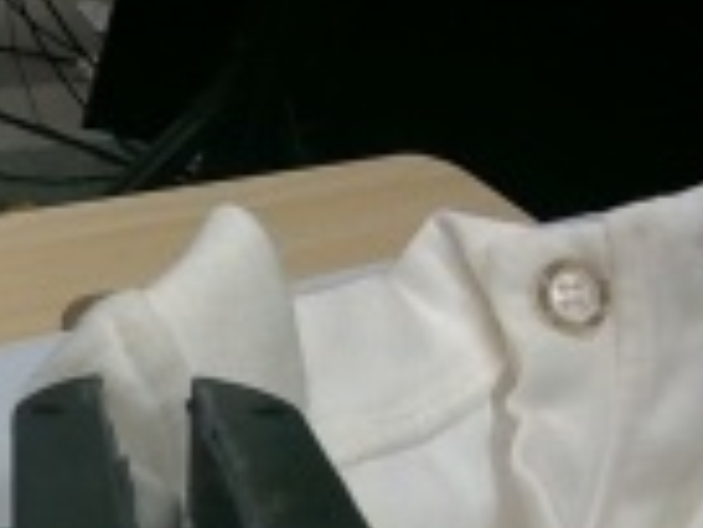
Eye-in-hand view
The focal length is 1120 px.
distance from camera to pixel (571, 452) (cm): 19.1
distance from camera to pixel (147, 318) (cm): 14.2
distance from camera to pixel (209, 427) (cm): 10.2
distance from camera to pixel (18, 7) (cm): 216.7
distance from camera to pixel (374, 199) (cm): 56.0
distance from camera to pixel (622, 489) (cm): 19.3
